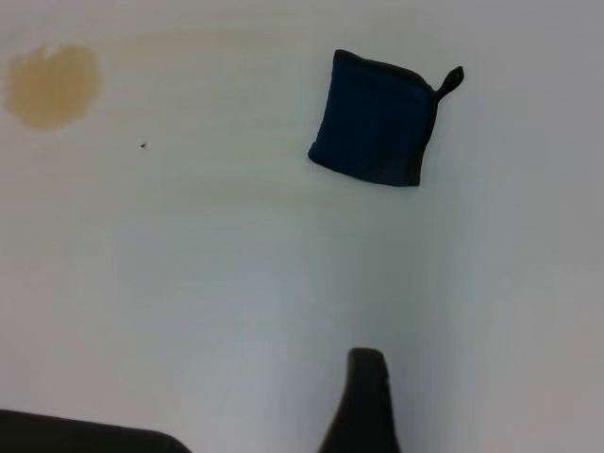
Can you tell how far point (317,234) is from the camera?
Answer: 0.522 metres.
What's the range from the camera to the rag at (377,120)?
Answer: 0.552 metres.
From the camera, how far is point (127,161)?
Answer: 0.535 metres.
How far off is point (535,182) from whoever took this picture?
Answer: 0.543 metres.
